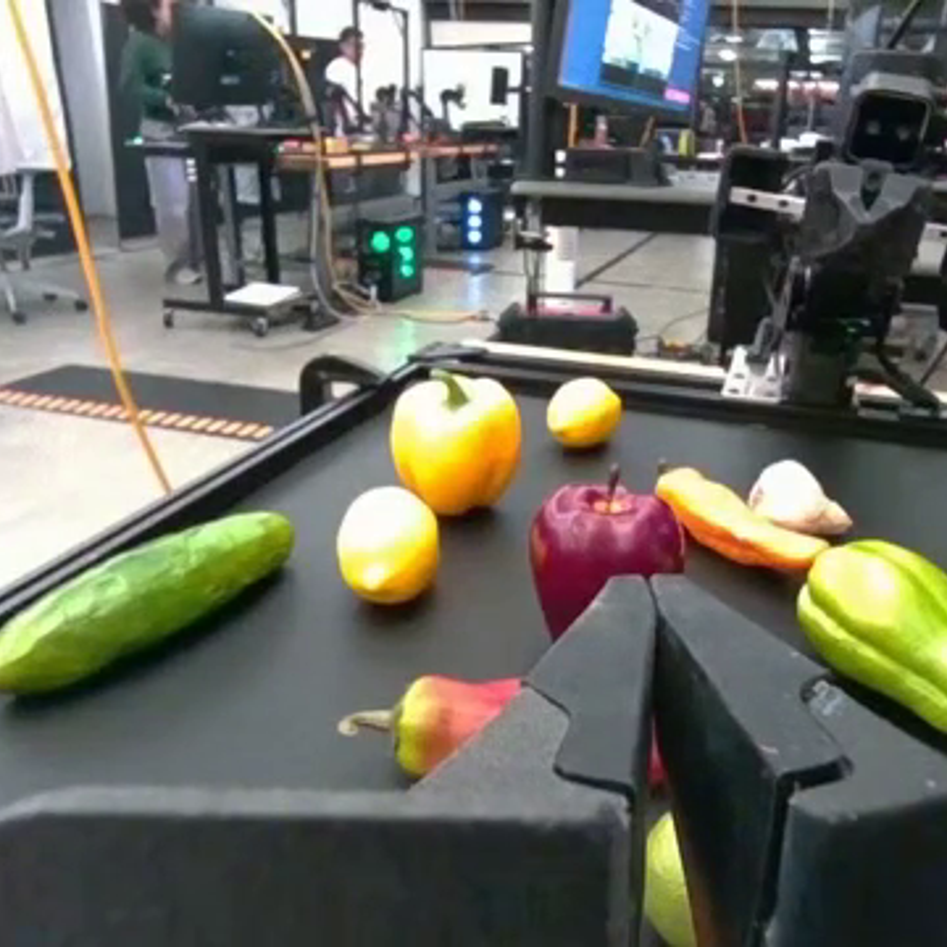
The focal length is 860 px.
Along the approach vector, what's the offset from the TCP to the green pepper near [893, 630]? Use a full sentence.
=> Along the tool axis, the green pepper near [893, 630] sits beyond the tool tip by 8.9in.
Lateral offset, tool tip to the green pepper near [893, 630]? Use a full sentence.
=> I need to move sideways to line up with the green pepper near [893, 630], and the move is 5.0in right.
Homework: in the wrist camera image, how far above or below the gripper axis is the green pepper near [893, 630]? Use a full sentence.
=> To bring the jaws onto the green pepper near [893, 630] vertically in the wrist view, the gripper should travel 5.1in down.
